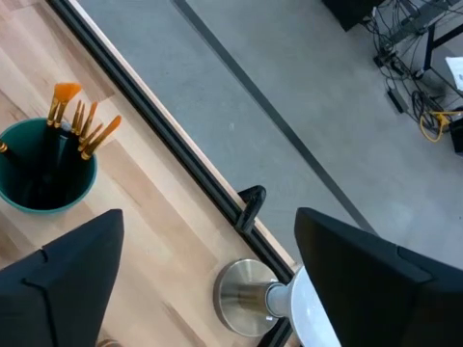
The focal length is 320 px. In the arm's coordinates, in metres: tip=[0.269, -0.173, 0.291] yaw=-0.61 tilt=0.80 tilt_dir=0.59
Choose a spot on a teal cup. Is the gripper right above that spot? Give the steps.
Teal cup: pixel (41, 175)
Going straight down, the gripper lands at: (108, 273)
Offset right in the image ≈ -0.083 m
Offset up in the image ≈ 0.089 m
Image right, in the arm's axes = (cos(yaw), sin(yaw)) = (cos(-0.61), sin(-0.61)) = (0.820, -0.573)
Image up, in the arm's axes = (-sin(yaw), cos(yaw)) = (0.573, 0.820)
Move = offset right * image right + offset up * image up = -0.083 * (0.820, -0.573) + 0.089 * (0.573, 0.820) = (-0.017, 0.121) m
Goal = tip + move = (0.269, -0.173) + (-0.017, 0.121) = (0.252, -0.052) m
Distance to move = sqrt((-0.017)^2 + 0.121^2) = 0.122 m
Lined up (within 0.02 m)? 0.122 >= 0.02, so no
